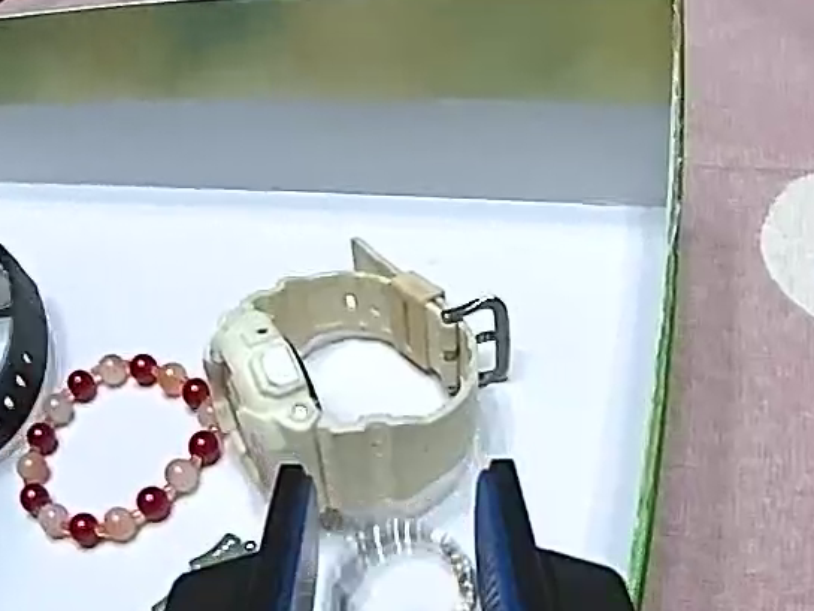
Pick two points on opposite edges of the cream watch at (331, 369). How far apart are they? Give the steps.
Actual size ≈ 6.1 cm
Opposite edges: (222, 319), (475, 436)
Size in pixels = √((475 − 222)² + (436 − 319)²) = 279 px
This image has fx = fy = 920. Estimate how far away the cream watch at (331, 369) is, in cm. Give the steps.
Depth = focal length × actual size / size in pixels = 920 × 6.1 / 279 = 20.1 cm
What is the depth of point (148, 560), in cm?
20.5
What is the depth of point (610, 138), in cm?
24.9
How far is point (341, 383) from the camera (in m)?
0.24
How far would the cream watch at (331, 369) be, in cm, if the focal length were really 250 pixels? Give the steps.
Depth = focal length × actual size / size in pixels = 250 × 6.1 / 279 = 5.5 cm
